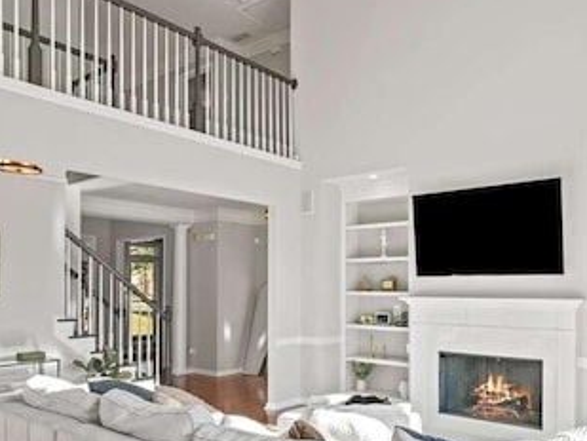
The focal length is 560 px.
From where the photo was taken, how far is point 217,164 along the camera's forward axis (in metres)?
5.62

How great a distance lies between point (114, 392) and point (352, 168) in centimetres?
380

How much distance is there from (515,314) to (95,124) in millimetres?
3736

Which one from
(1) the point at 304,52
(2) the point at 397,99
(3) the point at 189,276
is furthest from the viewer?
(3) the point at 189,276

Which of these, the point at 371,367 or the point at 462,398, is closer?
the point at 462,398

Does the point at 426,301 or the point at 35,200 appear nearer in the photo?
the point at 426,301

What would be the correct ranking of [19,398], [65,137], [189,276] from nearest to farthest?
[19,398] → [65,137] → [189,276]

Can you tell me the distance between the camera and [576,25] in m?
4.50

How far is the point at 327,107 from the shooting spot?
20.8 feet

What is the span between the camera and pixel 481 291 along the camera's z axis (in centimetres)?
483

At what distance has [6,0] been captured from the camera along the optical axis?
660 centimetres

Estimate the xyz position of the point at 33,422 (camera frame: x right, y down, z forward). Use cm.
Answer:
(-133, 106, 295)

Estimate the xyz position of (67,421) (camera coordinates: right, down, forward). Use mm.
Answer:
(-1126, 1023, 2852)

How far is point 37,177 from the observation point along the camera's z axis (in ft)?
19.6

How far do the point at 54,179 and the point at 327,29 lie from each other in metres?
3.32

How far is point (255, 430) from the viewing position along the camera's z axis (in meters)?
2.25

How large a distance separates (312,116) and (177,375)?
4557 millimetres

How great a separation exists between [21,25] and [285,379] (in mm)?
4656

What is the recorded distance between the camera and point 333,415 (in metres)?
2.41

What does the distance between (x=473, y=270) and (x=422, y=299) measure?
22.2 inches

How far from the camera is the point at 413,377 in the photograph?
511 cm

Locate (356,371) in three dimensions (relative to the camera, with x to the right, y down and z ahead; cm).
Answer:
(70, 167, 592)
